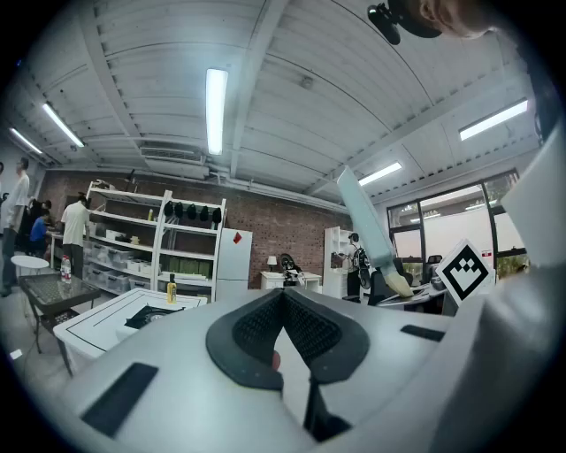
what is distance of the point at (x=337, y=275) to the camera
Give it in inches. 109.9 inches
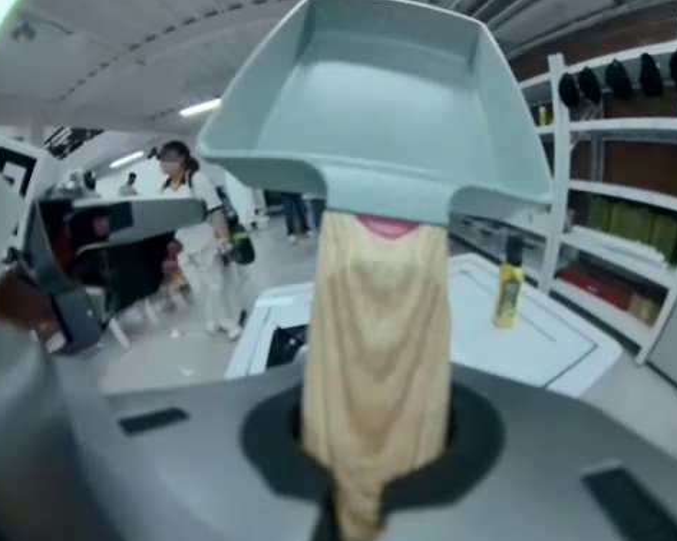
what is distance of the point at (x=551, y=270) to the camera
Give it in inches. 48.4 inches
